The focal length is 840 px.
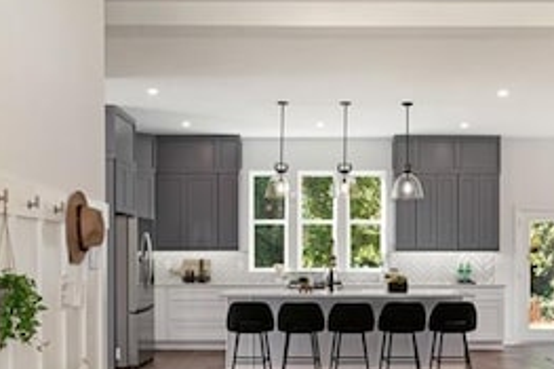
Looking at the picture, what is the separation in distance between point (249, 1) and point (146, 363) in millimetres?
5502

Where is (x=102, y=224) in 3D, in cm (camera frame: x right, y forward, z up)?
(-91, 445, -22)

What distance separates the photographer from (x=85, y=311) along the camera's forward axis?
4.32 meters

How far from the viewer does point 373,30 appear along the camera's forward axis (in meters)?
5.98

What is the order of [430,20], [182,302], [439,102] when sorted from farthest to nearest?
[182,302] > [439,102] > [430,20]

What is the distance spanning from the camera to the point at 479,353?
1079 centimetres

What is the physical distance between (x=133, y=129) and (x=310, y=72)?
11.5 ft

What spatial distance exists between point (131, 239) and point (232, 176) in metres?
2.36

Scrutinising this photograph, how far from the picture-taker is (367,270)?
38.9 feet

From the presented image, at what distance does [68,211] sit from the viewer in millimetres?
4090

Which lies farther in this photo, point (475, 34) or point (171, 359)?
point (171, 359)

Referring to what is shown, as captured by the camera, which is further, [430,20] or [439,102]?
[439,102]

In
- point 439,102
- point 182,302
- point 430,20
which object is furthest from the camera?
point 182,302

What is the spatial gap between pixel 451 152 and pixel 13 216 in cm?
910

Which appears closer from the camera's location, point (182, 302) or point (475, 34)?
point (475, 34)

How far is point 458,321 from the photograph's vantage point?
8791 millimetres

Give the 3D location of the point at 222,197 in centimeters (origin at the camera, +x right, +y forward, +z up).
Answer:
(-75, 1180, -19)

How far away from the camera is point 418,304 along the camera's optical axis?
8.90 m

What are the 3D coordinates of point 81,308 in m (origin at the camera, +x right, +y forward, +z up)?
(-0.97, 4.21, -0.62)

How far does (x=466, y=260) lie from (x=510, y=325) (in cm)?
119

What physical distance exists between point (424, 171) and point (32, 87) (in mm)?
8574

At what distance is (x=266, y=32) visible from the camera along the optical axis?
6.18 meters

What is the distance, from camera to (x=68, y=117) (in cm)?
422
